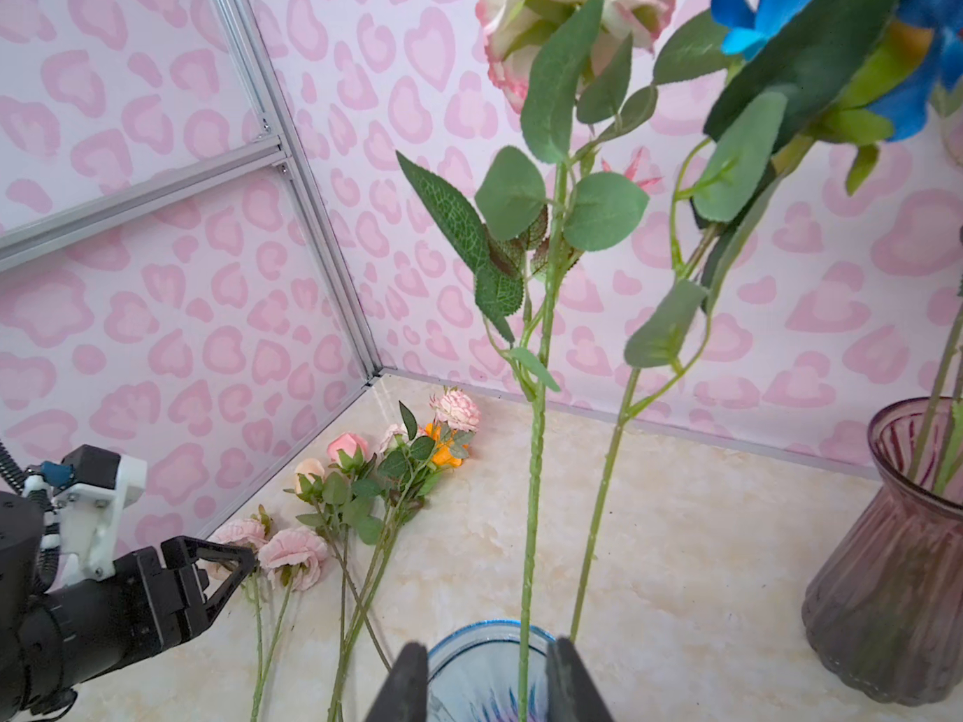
Operator: which way to nudge the arm for the vase near (x=900, y=590), left or right
[A] right
[B] left
Robot: A
Operator: how far in front of the tool tip is the vase near (x=900, y=590), along the approach
[A] 0.16m
[B] 0.35m
Robot: A
